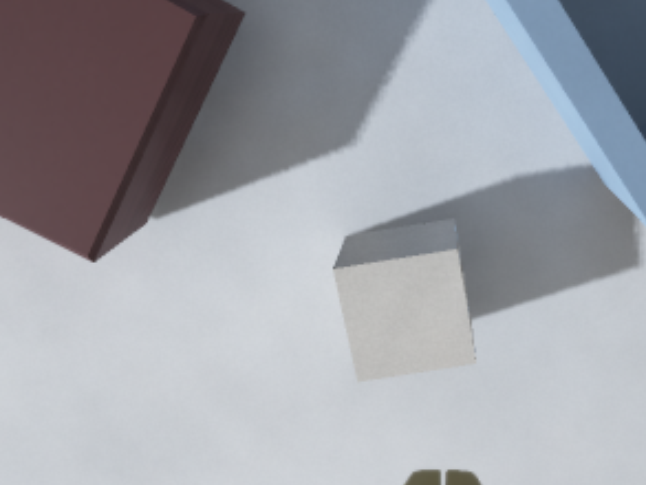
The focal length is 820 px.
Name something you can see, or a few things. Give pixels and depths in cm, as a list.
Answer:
- block (404, 300): 17.4 cm

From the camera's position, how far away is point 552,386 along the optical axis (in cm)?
20.3

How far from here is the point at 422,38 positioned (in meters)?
0.185

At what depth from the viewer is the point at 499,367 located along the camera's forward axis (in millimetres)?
204

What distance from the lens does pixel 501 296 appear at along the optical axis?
0.651 feet

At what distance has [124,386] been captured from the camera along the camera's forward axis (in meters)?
0.218

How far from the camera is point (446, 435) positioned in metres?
0.211
